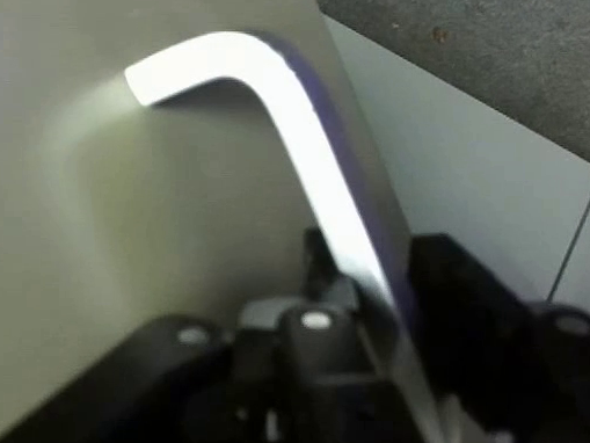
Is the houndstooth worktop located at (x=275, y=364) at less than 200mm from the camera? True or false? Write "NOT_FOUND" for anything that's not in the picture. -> NOT_FOUND
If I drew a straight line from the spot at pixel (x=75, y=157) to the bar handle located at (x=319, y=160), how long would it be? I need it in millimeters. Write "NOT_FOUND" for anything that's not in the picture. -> about 52mm
